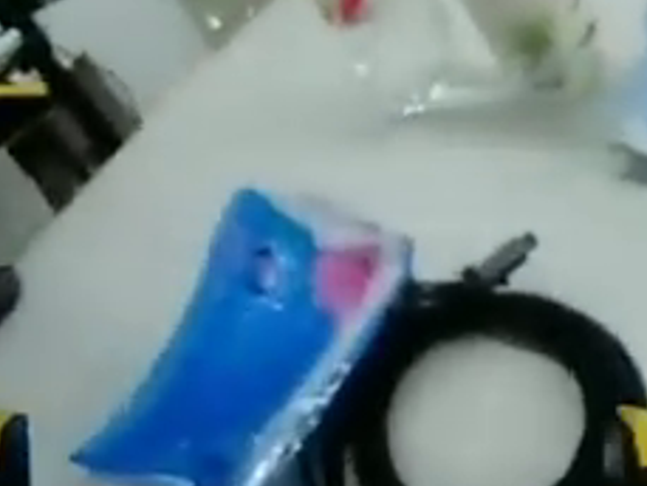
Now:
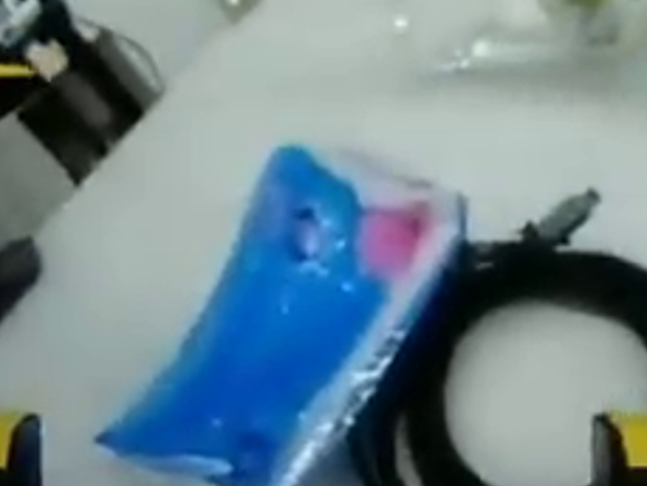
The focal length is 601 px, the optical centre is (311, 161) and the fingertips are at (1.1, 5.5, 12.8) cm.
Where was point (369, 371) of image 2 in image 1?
[317, 398]
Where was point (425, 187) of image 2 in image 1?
[373, 230]
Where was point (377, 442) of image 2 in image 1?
[325, 465]
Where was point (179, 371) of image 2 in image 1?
[147, 394]
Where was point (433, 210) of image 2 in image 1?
[382, 251]
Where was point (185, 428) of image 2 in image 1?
[151, 448]
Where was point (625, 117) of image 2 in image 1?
[569, 162]
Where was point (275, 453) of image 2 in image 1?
[231, 472]
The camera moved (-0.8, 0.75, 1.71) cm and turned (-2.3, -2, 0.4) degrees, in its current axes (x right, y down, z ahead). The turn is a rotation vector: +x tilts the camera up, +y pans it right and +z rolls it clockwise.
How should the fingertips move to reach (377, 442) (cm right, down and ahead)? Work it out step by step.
Match in image 1: (325, 465)
Lens distortion: too large to triangulate
Depth by eye ≈ 16.5 cm
Right of the camera ≈ 2.0 cm
Down from the camera ≈ 8.4 cm
Offset = (right, down, depth) - fingertips = (2.0, 8.4, 16.5) - (1.1, 5.5, 12.8) = (0.9, 2.9, 3.7) cm
Between the fingers? no
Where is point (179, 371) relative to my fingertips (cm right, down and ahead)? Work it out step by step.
Match in image 1: (147, 394)
Lens distortion: too large to triangulate
Depth by eye ≈ 17.8 cm
Right of the camera ≈ -4.2 cm
Down from the camera ≈ 6.6 cm
Offset = (right, down, depth) - fingertips = (-4.2, 6.6, 17.8) - (1.1, 5.5, 12.8) = (-5.3, 1.1, 5.0) cm
Between the fingers? no
